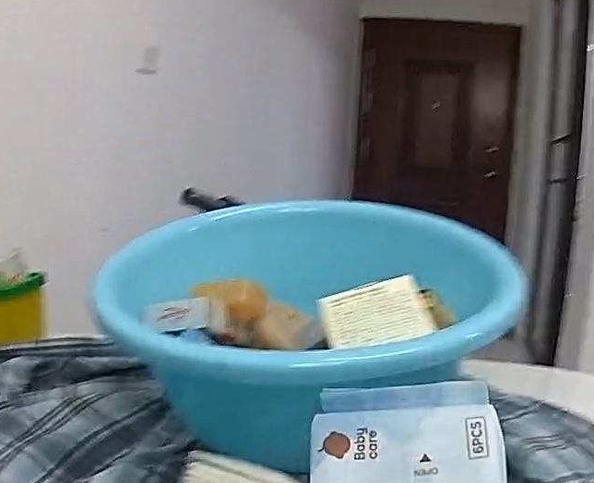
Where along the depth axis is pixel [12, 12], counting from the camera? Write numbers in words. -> one hundred centimetres
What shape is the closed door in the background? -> It is a tall, upright rectangle.
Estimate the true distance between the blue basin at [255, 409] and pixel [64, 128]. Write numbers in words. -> one hundred eleven centimetres
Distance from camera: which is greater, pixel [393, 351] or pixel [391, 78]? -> pixel [391, 78]
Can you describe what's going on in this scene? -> A light blue basin holding a jumble of small packages and other items sits on a table with a dark plaid cloth. A pale blue Baby care packet marked 6PCS is in front of it. Behind are a plain white wall, a dark reddish-brown door and part of a yellow container with a green rim.
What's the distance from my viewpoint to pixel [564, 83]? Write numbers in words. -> two hundred sixty-seven centimetres
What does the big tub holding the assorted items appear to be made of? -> Smooth, glossy plastic
